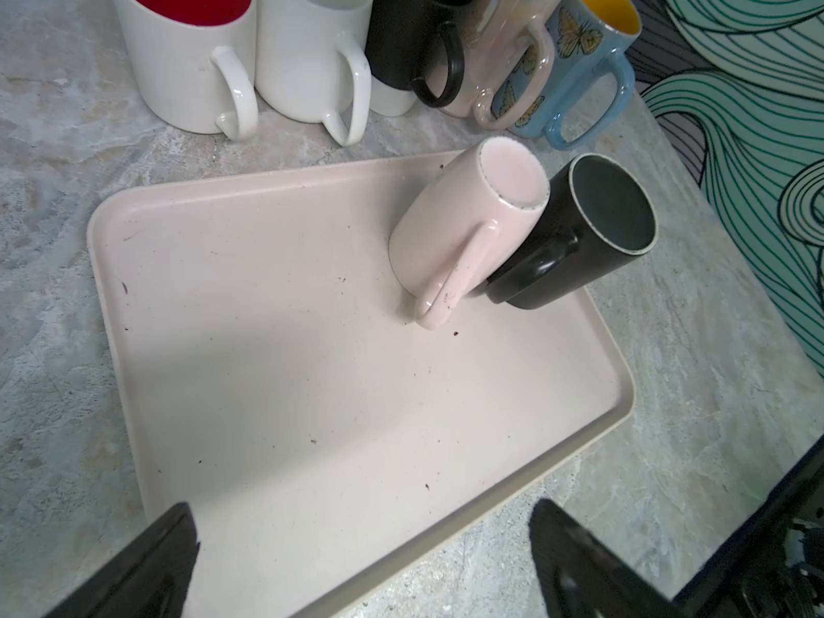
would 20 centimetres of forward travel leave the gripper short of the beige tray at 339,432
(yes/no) No.
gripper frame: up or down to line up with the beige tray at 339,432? It's down.
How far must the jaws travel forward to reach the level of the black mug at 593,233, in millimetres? 161 millimetres from the fingertips.
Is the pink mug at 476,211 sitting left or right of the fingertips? The answer is right.
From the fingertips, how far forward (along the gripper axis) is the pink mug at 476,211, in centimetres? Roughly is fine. Around 15 centimetres forward.
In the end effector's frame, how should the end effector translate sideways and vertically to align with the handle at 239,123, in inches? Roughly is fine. The alignment correction needed for the handle at 239,123 in the gripper's own frame is 3 inches to the left and 4 inches up.
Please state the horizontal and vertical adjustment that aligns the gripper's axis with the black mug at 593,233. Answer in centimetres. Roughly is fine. Shift 15 centimetres to the right and 3 centimetres up.
